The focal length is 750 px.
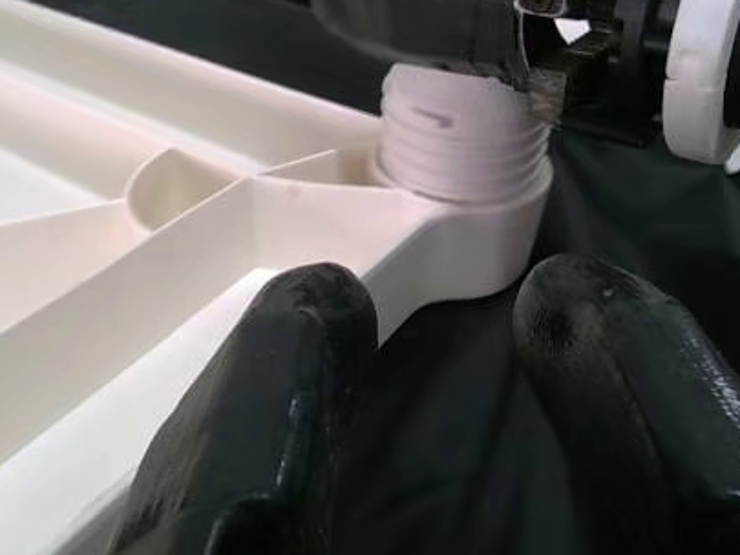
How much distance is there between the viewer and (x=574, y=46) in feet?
0.494

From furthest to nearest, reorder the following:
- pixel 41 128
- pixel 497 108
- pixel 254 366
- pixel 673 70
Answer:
pixel 41 128 > pixel 497 108 > pixel 673 70 > pixel 254 366

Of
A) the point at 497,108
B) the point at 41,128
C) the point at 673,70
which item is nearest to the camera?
the point at 673,70

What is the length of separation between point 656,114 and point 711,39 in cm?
2.4

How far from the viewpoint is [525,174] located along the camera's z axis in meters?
0.205

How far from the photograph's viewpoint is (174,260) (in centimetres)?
18.0

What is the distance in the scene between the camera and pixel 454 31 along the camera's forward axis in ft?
0.508

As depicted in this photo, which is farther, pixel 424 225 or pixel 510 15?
pixel 424 225

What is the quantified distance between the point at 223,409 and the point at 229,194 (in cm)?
13.2

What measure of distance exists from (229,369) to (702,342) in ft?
0.148

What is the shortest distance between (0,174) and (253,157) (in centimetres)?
8.5

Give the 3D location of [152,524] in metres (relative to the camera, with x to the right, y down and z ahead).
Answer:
(-0.017, 0.020, 0.061)

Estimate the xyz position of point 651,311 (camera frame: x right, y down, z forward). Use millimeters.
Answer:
(28, 3, 74)

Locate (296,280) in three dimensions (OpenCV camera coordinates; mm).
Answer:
(-9, 0, 89)

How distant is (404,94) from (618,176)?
127 mm

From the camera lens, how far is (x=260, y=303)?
0.085m

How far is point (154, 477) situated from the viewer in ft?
0.211

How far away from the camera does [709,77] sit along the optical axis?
0.133 meters

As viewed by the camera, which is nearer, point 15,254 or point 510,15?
point 510,15

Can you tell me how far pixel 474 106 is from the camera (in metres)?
0.185

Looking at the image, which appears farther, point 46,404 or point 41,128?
point 41,128

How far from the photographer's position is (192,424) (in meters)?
0.067
